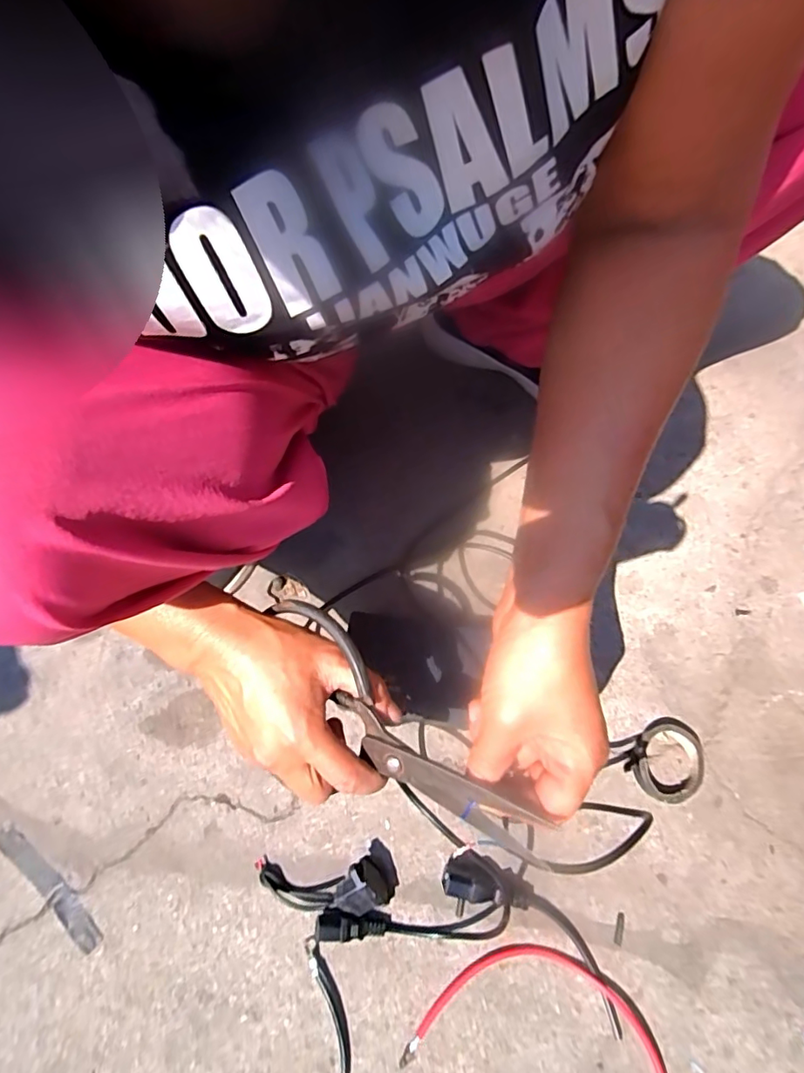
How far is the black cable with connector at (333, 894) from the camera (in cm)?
43.4
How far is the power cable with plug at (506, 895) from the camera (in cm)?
41.9
